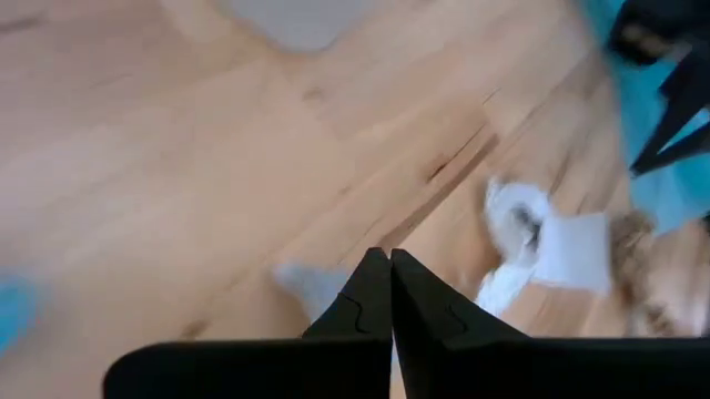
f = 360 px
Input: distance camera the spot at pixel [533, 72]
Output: roughly 0.325 m
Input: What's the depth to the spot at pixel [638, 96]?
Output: roughly 0.417 m
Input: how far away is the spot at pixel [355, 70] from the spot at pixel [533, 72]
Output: roughly 0.196 m
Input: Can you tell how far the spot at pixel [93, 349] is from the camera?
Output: roughly 0.134 m
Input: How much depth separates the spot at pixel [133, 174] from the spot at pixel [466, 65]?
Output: roughly 0.128 m
